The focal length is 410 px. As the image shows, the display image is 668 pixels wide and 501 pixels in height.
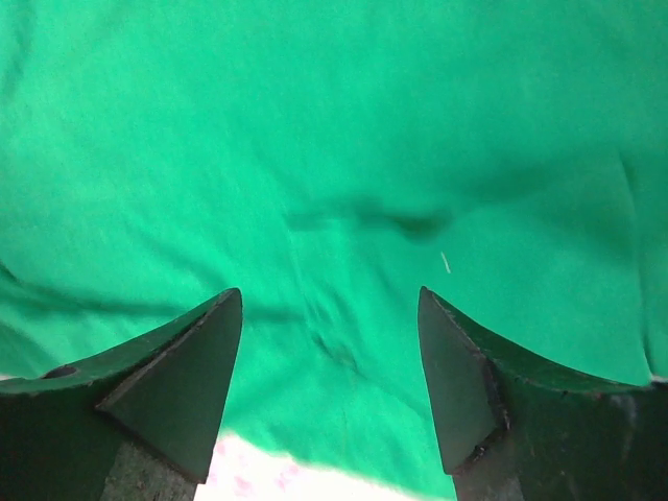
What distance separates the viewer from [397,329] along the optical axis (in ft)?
0.760

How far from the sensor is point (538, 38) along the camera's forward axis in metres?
0.163

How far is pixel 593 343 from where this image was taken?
0.200 m

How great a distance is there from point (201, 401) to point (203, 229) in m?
0.154

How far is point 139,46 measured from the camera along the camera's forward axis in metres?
0.217

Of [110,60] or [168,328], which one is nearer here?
[168,328]

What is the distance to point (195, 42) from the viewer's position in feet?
0.676

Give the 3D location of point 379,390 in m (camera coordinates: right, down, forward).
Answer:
(0.022, 0.087, 0.250)

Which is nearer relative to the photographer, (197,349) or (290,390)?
(197,349)

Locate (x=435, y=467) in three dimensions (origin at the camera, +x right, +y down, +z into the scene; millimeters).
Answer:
(59, 138, 257)

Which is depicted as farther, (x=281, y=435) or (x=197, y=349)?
(x=281, y=435)

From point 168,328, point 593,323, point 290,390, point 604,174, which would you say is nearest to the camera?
point 168,328

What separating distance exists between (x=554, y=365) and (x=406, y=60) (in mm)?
146

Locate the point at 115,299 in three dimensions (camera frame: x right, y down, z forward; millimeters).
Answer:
(-162, 36, 290)

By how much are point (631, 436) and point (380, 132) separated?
0.170 m

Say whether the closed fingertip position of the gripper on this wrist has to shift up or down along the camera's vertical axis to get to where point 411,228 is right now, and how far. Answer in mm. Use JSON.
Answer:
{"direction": "up", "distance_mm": 29}

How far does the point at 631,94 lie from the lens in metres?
0.161

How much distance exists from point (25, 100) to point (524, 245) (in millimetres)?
304

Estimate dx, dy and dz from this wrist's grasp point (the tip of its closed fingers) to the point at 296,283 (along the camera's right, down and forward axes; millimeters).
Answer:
(-21, 2, 91)

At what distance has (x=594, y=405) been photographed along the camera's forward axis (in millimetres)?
44

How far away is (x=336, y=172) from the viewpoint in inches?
8.21

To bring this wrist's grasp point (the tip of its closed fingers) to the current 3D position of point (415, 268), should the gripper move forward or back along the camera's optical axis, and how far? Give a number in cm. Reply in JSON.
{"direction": "forward", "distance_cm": 6.6}

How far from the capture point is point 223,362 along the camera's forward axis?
0.126 m

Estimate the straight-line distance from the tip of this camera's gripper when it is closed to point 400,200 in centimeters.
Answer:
7.8

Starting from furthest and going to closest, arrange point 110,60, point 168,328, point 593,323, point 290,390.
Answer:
1. point 290,390
2. point 110,60
3. point 593,323
4. point 168,328

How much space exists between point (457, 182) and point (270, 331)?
145mm

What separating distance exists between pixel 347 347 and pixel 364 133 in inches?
4.90
